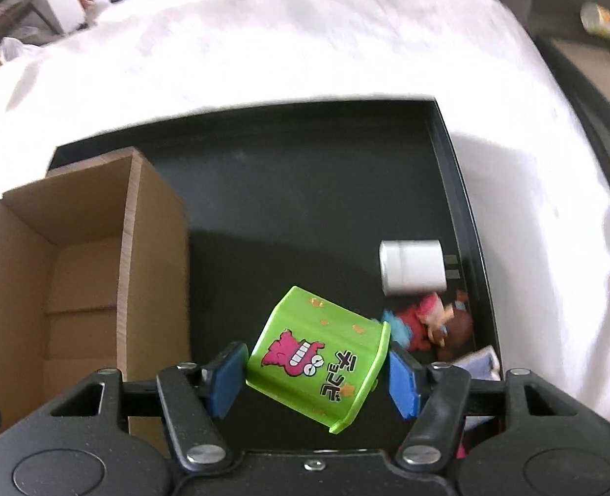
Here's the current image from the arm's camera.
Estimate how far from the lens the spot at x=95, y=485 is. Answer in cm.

4.2cm

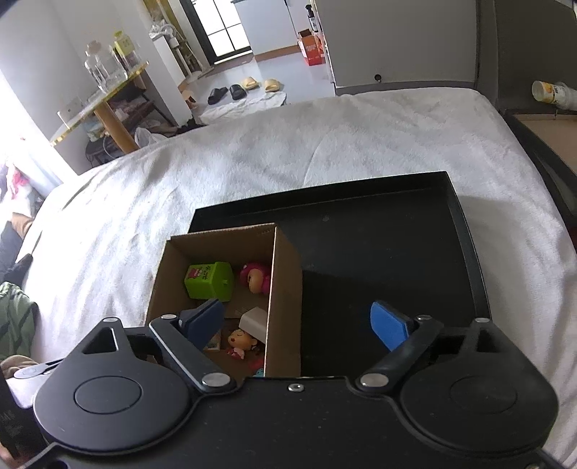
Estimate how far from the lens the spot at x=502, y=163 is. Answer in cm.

34.1cm

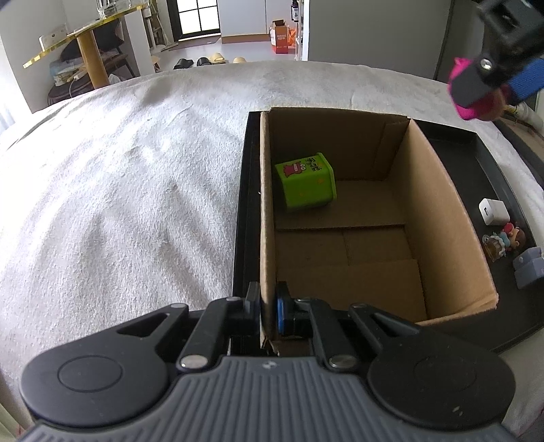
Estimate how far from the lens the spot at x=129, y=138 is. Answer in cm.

38.3cm

